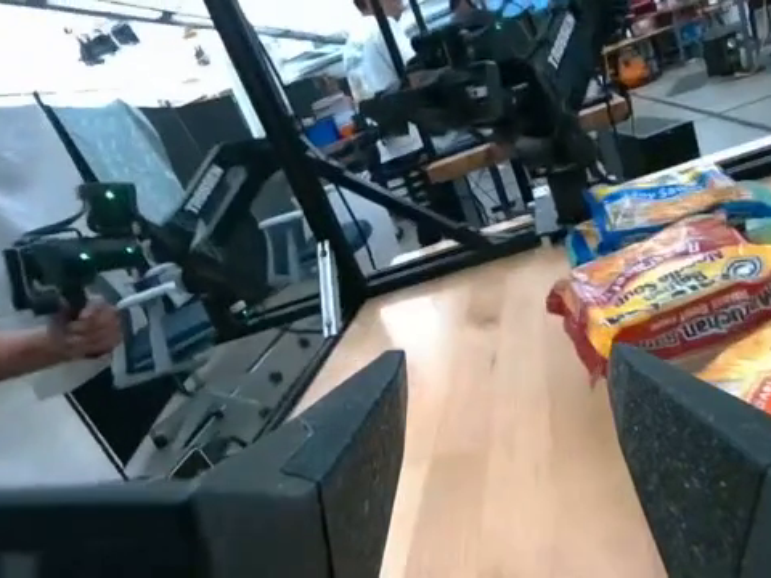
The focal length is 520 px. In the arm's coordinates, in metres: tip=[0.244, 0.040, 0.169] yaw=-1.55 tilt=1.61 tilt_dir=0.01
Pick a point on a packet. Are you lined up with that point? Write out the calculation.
Packet: pixel (680, 291)
Going straight down, the gripper lands: below the picture
Error right in the picture ≈ 0.094 m
Error up in the picture ≈ 0.178 m
Picture right, in the arm's axes = (cos(yaw), sin(yaw)) = (cos(-1.55), sin(-1.55)) = (0.021, -1.000)
Picture up, in the arm's axes = (-sin(yaw), cos(yaw)) = (1.000, 0.021)
Move = error right × picture right + error up × picture up = 0.094 × (0.021, -1.000) + 0.178 × (1.000, 0.021) = (0.180, -0.090) m
Goal = tip + move = (0.244, 0.040) + (0.180, -0.090) = (0.424, -0.050) m
Distance to move = √(0.180² + (-0.090)²) = 0.201 m
Lined up (within 0.02 m)? 0.201 ≥ 0.02, so no
